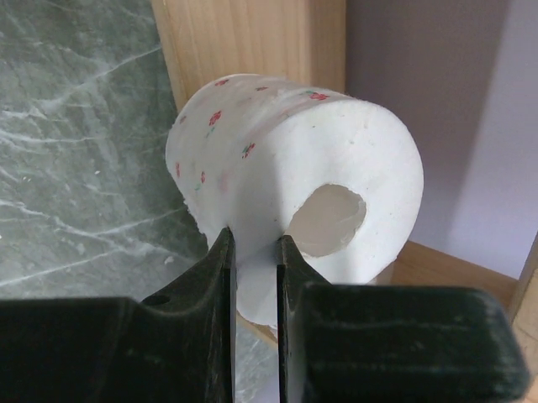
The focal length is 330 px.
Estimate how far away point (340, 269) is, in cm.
16.1
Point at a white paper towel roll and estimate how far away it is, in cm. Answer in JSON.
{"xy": [266, 151], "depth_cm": 12.0}
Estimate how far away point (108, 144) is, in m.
0.253
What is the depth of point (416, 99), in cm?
37.6
